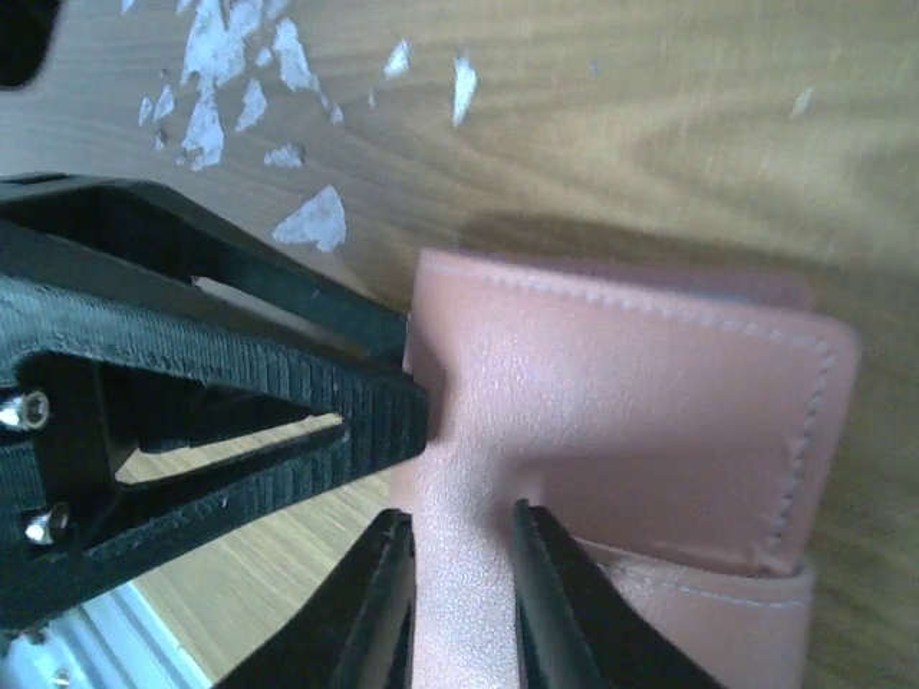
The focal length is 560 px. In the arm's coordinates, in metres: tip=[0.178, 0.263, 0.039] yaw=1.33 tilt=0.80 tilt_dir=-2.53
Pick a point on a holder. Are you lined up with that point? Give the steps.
Holder: pixel (646, 416)
Spot straight below the gripper: (486, 530)
Error right in the picture ≈ 0.030 m
Error up in the picture ≈ 0.022 m
Picture right, in the arm's axes = (cos(yaw), sin(yaw)) = (cos(1.33), sin(1.33)) = (0.238, 0.971)
Picture up, in the arm's axes = (-sin(yaw), cos(yaw)) = (-0.971, 0.238)
Move = error right * picture right + error up * picture up = 0.030 * (0.238, 0.971) + 0.022 * (-0.971, 0.238) = (-0.014, 0.034) m
New position = tip + move = (0.178, 0.263) + (-0.014, 0.034) = (0.164, 0.297) m
Length of the move = sqrt((-0.014)^2 + 0.034^2) = 0.037 m
Lined up (within 0.02 m)? 0.037 >= 0.02, so no
